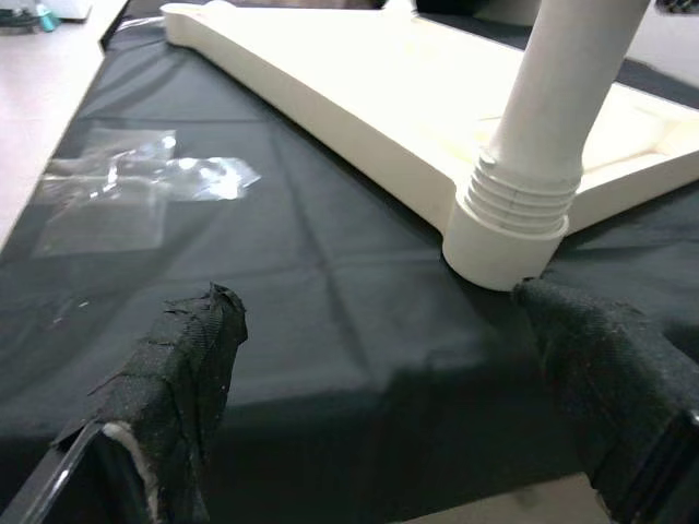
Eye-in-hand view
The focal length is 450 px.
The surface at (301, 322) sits 19.4 centimeters from the camera.
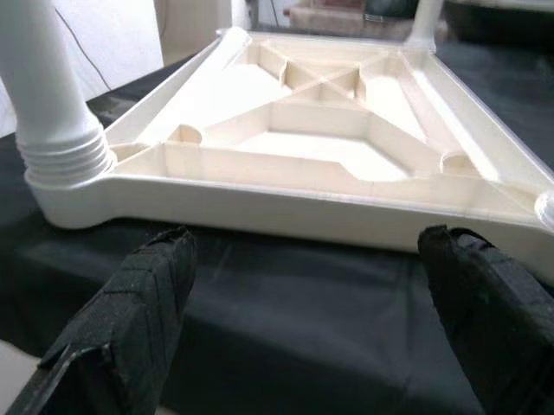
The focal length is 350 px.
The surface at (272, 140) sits 35.0 centimeters from the camera.
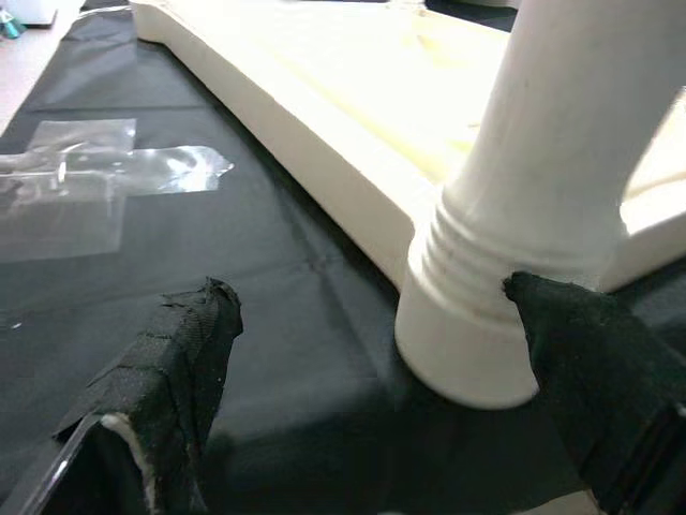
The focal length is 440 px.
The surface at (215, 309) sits 8.6 centimeters from the camera.
